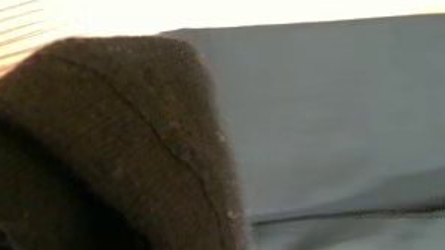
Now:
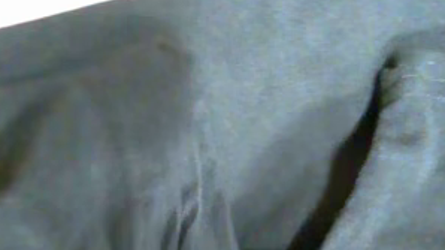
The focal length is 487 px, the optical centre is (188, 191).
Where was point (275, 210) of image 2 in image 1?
out of view
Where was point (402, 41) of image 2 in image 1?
out of view
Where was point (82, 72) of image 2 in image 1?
out of view
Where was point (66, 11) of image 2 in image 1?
out of view
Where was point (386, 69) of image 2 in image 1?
out of view
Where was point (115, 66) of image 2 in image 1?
out of view
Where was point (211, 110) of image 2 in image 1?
out of view
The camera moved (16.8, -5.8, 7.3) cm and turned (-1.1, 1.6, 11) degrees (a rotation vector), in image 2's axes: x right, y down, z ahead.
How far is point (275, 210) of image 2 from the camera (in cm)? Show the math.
Same point in image 1: out of view, so can't triangulate
Estimated depth ≈ 19.2 cm
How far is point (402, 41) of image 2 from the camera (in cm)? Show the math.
Same point in image 1: out of view, so can't triangulate
Estimated depth ≈ 19.2 cm
